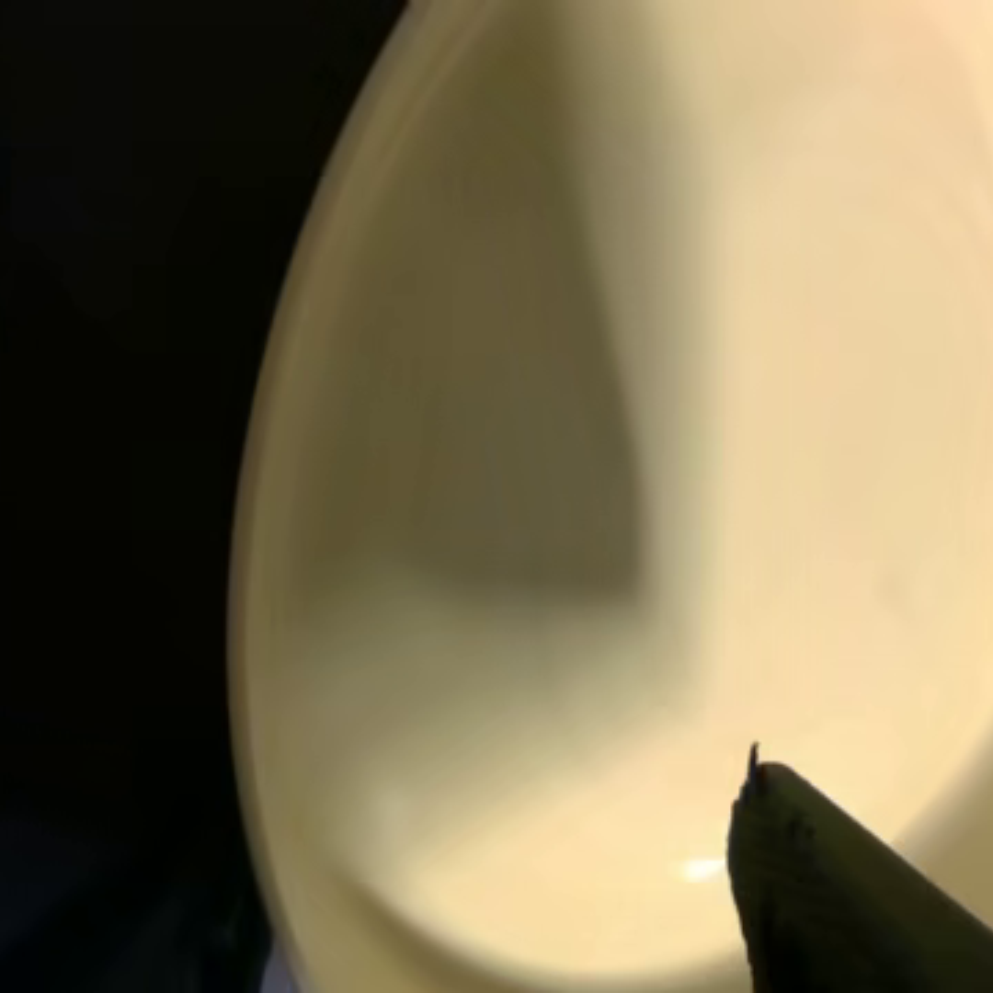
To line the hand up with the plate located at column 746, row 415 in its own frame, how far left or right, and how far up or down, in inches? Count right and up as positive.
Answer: [1.4, 1.1]
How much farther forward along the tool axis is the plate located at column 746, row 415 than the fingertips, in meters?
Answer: 0.045
